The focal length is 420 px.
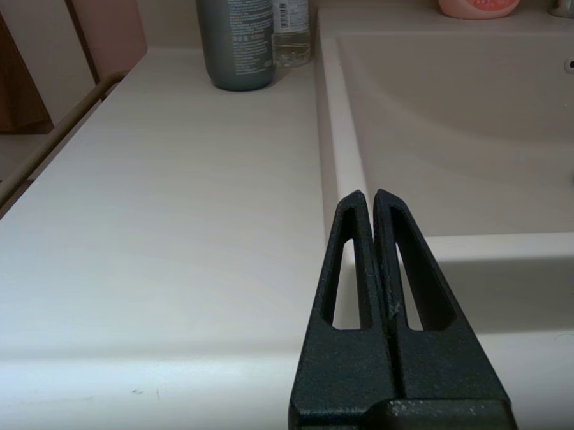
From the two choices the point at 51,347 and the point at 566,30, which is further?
the point at 566,30

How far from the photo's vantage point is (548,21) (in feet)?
1.524

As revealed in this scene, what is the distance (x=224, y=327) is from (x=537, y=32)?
45.5 centimetres

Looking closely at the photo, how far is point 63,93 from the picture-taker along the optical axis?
24.83 inches

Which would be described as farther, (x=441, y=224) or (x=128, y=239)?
(x=441, y=224)

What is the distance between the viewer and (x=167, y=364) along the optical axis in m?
0.214

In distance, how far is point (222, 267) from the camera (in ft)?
0.877

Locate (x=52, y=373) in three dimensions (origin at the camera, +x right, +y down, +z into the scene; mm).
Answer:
(-114, 78, 216)

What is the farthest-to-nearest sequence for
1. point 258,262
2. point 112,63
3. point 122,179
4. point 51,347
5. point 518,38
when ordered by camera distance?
point 112,63, point 518,38, point 122,179, point 258,262, point 51,347

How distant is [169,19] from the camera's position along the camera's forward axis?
0.551 metres

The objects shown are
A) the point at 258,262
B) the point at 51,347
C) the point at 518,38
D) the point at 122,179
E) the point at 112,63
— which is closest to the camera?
the point at 51,347

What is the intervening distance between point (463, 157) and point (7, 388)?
431 millimetres

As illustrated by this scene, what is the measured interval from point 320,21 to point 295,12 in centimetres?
3.0

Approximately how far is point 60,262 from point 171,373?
0.121m

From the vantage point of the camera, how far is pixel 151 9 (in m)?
0.545

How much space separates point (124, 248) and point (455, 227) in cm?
25.8

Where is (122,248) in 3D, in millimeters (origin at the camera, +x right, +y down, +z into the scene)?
(-106, 22, 286)

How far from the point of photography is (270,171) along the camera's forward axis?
0.342m

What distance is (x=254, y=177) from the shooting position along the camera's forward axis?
338 mm

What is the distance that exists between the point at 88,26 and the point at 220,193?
397 millimetres

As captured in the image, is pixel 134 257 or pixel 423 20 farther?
pixel 423 20

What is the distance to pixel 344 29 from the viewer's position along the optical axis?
452 millimetres

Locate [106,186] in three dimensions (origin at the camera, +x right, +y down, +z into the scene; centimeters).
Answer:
(-13.8, -2.2, 34.1)
